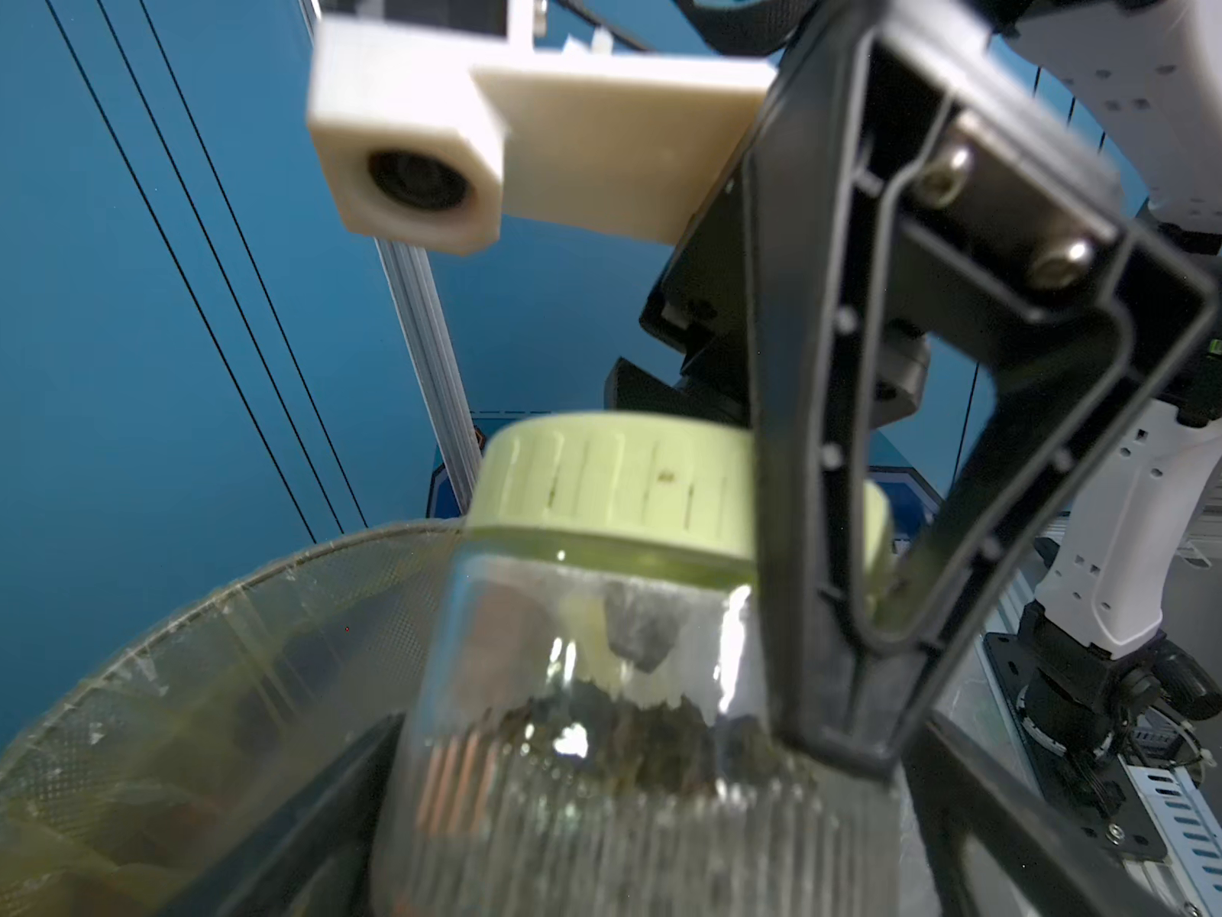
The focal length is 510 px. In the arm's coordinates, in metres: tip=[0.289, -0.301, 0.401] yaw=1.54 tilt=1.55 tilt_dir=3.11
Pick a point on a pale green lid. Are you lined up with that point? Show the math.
Pale green lid: at (621, 484)
Spot straight below the gripper: (666, 740)
Offset right in the picture ≈ -0.001 m
Offset up in the picture ≈ -0.003 m
Picture right, in the arm's axes = (cos(yaw), sin(yaw)) = (cos(1.54), sin(1.54)) = (0.031, 1.000)
Picture up, in the arm's axes = (-sin(yaw), cos(yaw)) = (-1.000, 0.031)
Move = offset right × picture right + offset up × picture up = -0.001 × (0.031, 1.000) + (-0.003) × (-1.000, 0.031) = (0.003, -0.001) m
Target = tip + move = (0.289, -0.301) + (0.003, -0.001) = (0.292, -0.302) m
Distance to move = √(0.003² + (-0.001)²) = 0.003 m
Lined up (within 0.02 m)? 0.003 < 0.02, so yes
